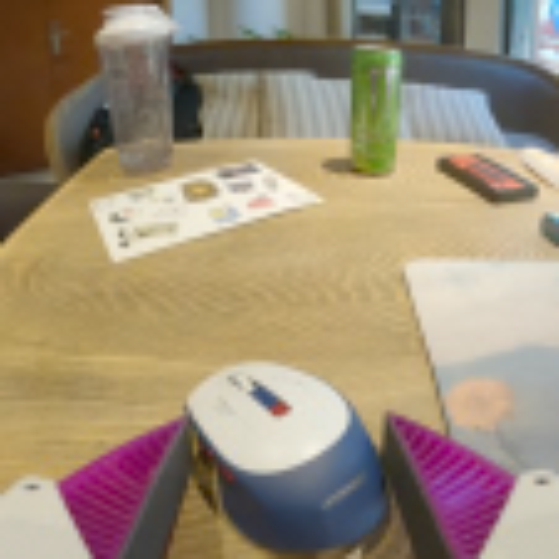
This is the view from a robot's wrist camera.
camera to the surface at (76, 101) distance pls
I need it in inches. 46.8 in
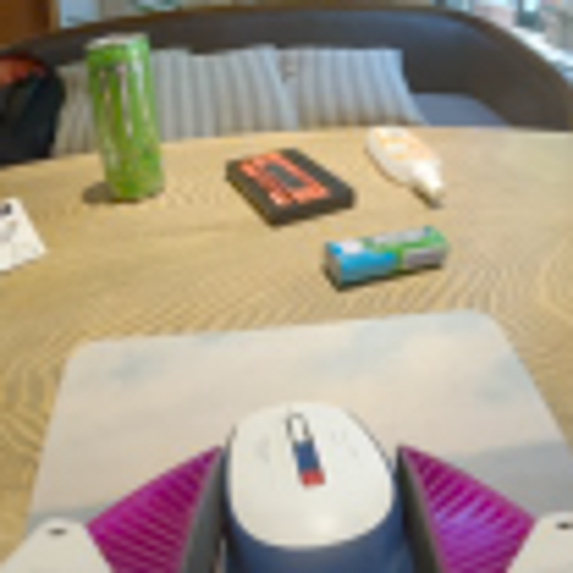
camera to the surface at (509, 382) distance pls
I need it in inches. 9.6 in
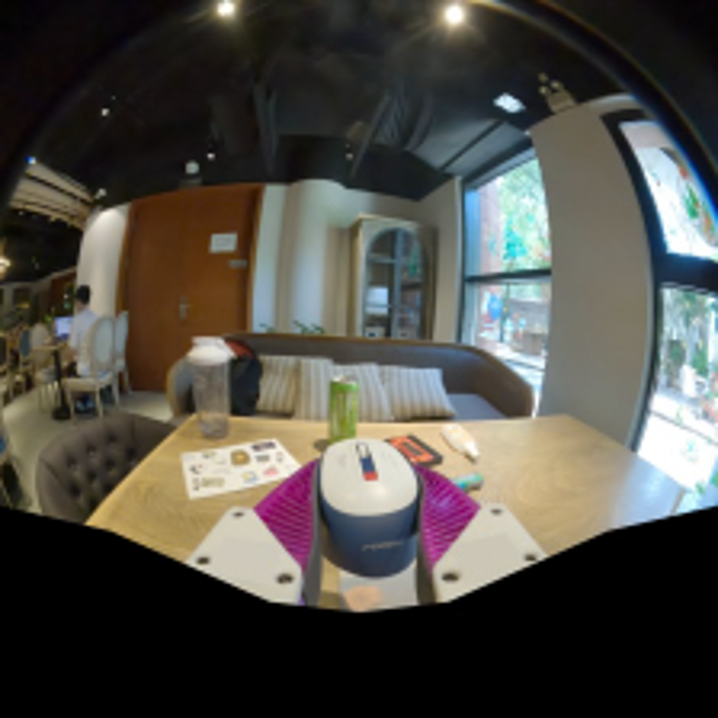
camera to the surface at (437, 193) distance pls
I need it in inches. 108.7 in
